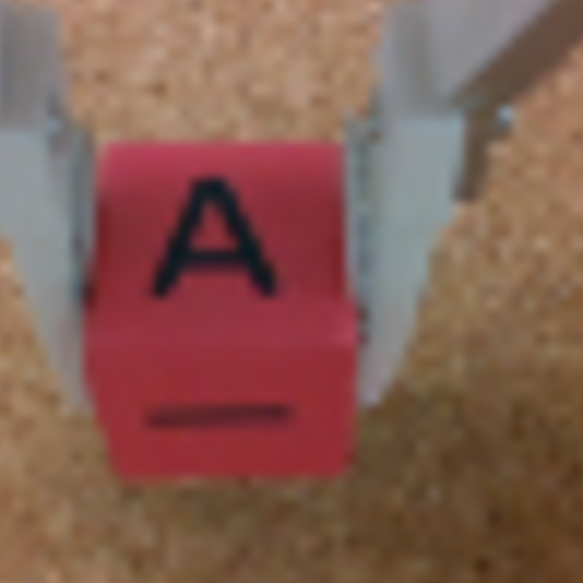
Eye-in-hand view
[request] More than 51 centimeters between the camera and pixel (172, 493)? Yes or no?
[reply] No.
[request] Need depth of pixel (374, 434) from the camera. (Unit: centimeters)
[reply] 22.0
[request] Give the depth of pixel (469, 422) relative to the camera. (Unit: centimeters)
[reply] 22.0
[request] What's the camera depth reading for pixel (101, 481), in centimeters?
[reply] 22.1
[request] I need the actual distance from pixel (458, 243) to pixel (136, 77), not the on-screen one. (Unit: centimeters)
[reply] 8.3
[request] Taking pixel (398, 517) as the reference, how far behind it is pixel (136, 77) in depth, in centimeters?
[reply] 6.3
